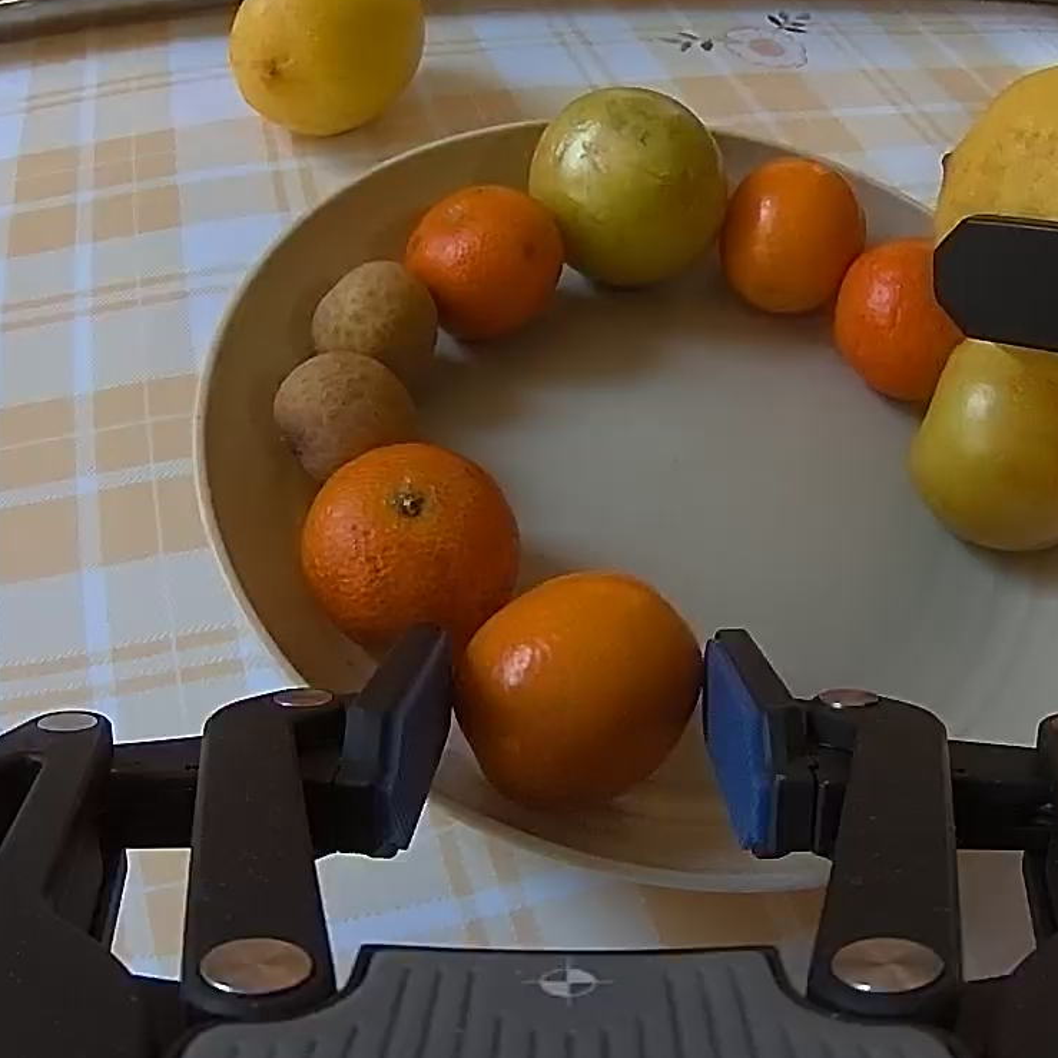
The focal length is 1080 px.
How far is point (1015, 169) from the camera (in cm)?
15.6
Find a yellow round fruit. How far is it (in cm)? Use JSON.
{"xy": [1017, 450], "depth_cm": 19.4}
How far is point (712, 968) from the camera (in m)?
0.061
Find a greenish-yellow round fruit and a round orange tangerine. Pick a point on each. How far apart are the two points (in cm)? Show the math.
Greenish-yellow round fruit: pixel (627, 185), depth ~ 23.6 cm
Round orange tangerine: pixel (580, 686), depth ~ 13.3 cm
Offset in the image plane ~ 8.5 cm
Depth offset = 23.6 - 13.3 = 10.3 cm
Total distance = sqrt(offset in the image plane**2 + depth offset**2) = sqrt(8.5**2 + 10.3**2) = 13.4 cm
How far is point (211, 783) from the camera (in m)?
0.085
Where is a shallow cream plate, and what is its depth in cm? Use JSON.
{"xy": [706, 461], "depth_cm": 23.1}
